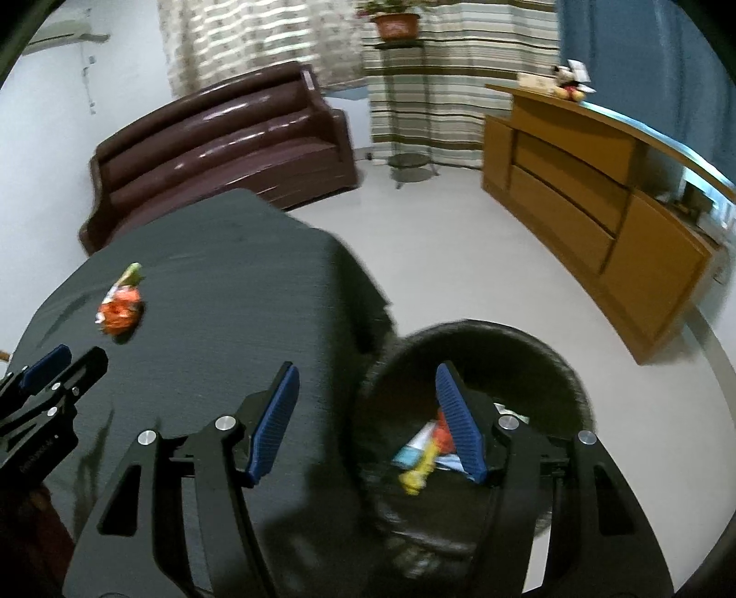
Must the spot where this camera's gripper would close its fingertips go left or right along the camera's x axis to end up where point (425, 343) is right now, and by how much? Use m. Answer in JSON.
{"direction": "right", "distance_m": 0.058}

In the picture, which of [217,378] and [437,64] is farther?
[437,64]

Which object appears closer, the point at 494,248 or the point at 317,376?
the point at 317,376

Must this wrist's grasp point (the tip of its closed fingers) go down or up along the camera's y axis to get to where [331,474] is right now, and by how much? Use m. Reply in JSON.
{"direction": "down", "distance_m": 0.054}

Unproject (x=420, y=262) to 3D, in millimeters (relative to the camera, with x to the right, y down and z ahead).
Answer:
(206, -143, 1138)

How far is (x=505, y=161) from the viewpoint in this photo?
1158 millimetres

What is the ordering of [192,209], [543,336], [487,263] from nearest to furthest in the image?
[192,209], [543,336], [487,263]

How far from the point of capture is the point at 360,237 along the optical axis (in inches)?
52.00

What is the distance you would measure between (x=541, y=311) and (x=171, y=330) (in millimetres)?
1019

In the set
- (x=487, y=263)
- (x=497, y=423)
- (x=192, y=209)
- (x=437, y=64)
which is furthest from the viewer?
(x=437, y=64)

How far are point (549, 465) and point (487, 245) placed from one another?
1.229 meters

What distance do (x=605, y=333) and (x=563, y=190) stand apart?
558 mm

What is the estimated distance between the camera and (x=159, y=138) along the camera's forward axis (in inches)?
52.96

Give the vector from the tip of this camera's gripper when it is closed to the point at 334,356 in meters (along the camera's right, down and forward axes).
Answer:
(-0.024, 0.001, 0.049)

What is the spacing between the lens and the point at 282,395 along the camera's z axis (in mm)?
89

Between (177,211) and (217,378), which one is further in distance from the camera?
(177,211)

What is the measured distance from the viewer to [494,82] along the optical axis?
121.2cm

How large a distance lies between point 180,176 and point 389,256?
5.095 ft

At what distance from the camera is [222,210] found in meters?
0.423

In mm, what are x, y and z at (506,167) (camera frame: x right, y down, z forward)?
(674, -638, 1172)

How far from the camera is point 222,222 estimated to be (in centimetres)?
39.0

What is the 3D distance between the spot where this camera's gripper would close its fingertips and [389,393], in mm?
164

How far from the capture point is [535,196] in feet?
3.402

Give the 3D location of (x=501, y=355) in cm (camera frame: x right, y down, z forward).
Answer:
(15.1, 6.6, 29.6)

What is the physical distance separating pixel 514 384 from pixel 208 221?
0.506 meters

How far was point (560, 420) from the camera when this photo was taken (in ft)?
0.754

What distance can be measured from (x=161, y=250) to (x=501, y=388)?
531mm
